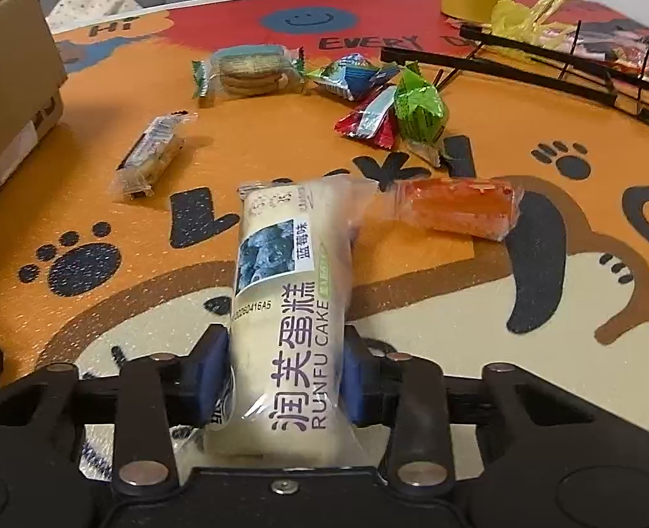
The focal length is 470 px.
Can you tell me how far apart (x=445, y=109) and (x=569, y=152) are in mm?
95

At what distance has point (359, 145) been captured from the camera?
0.270 m

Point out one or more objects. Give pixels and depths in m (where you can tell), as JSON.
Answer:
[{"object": "white Runfu cake packet", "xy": [286, 312], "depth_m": 0.131}, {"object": "biscuit pack", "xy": [252, 71], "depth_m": 0.299}, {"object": "black wire rack", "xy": [556, 71]}, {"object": "orange packet", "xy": [451, 203], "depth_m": 0.207}, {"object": "dark bar", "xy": [150, 154], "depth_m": 0.230}]

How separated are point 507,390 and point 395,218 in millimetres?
142

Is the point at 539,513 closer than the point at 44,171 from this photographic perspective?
Yes

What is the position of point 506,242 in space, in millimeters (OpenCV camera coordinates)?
(87, -9, 217)

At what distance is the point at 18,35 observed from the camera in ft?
0.710

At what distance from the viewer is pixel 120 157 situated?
26.3 centimetres

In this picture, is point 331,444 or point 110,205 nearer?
point 331,444

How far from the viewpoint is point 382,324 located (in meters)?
0.186

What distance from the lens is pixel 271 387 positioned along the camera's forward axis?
0.387 ft

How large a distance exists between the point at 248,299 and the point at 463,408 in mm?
72

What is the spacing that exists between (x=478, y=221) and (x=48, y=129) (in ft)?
0.914

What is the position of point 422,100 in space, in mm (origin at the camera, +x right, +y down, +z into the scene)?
(56, -89, 251)

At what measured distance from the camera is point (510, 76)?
33.4cm

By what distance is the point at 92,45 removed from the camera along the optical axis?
40.6 cm

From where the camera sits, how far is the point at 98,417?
0.285 ft

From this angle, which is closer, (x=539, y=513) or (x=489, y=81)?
(x=539, y=513)
